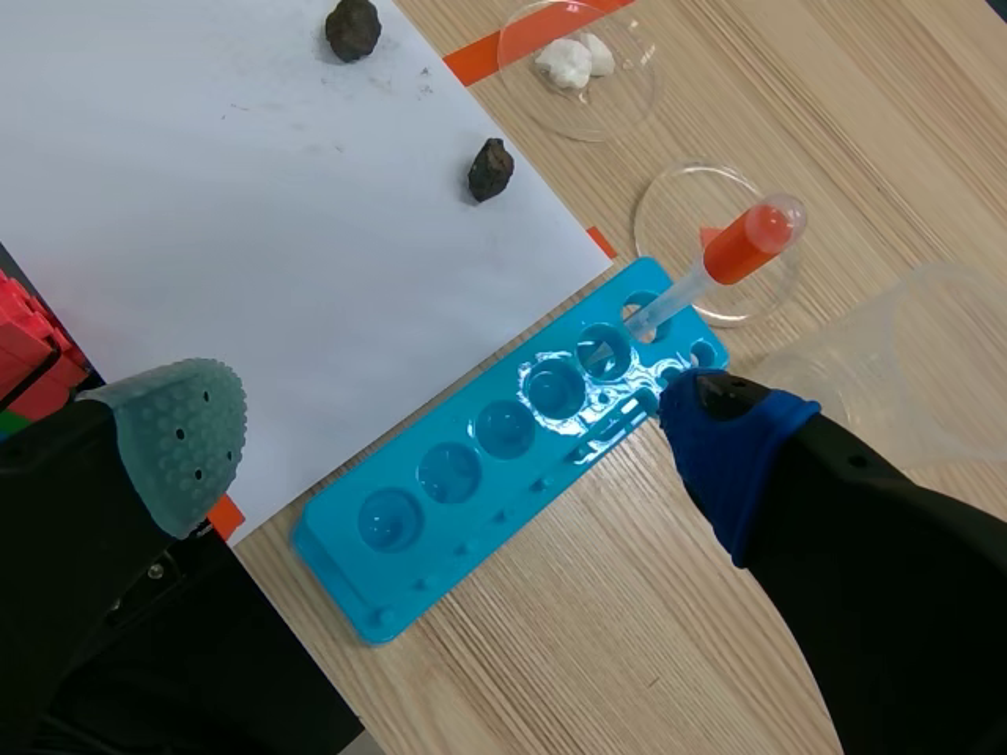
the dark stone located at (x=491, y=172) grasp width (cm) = 2
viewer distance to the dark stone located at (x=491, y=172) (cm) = 28
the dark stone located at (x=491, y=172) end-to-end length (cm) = 3
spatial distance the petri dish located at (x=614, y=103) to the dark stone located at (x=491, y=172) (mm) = 99
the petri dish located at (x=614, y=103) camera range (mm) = 335
